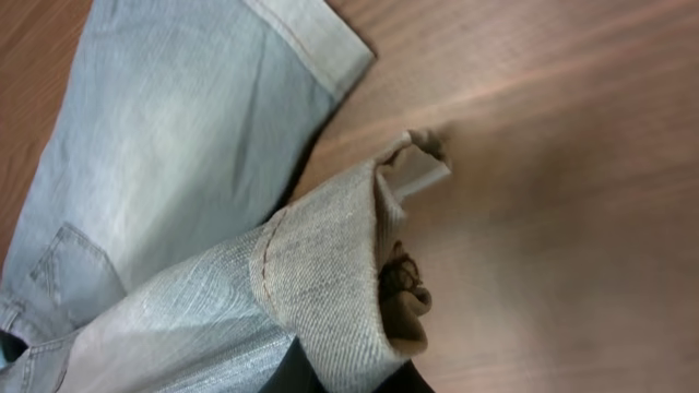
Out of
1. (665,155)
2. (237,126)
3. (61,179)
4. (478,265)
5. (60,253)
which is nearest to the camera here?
(665,155)

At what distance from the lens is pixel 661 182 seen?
0.169m

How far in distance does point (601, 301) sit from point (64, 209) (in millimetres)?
468

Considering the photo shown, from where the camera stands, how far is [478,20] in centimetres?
18.3

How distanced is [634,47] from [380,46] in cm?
12.2

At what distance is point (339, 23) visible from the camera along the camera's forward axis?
212mm

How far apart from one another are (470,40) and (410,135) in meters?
0.059

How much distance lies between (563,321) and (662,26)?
0.507 ft

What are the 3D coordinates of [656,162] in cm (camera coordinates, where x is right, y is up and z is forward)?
(14.9, 1.6, 16.8)

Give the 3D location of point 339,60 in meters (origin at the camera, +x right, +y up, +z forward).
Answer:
(-0.004, 0.083, 0.217)

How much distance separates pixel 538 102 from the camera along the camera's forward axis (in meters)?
0.181

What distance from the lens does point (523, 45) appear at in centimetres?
17.8

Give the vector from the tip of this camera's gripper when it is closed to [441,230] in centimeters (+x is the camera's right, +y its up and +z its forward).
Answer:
(5.8, 1.3, 12.1)

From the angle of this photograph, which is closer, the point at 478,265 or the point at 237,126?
the point at 478,265

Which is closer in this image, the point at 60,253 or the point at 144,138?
the point at 144,138

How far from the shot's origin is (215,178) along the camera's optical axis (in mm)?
277

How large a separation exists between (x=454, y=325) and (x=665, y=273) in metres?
0.113

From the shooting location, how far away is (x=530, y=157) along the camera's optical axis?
189 millimetres

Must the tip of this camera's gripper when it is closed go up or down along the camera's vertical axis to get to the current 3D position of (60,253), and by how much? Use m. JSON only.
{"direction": "down", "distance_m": 0.030}

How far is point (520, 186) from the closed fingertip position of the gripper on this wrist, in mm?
143

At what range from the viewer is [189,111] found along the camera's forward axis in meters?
0.272

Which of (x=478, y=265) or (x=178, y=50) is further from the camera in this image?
(x=178, y=50)

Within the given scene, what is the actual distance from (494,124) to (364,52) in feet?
0.281

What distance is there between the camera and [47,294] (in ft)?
1.374

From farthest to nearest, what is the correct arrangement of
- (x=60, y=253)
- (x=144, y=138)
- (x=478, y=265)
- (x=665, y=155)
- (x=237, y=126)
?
(x=60, y=253) → (x=144, y=138) → (x=237, y=126) → (x=478, y=265) → (x=665, y=155)

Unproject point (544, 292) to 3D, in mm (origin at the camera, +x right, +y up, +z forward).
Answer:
(113, -55, 201)

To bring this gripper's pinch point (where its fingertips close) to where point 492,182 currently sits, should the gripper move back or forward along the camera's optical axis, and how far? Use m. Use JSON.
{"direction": "forward", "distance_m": 0.104}
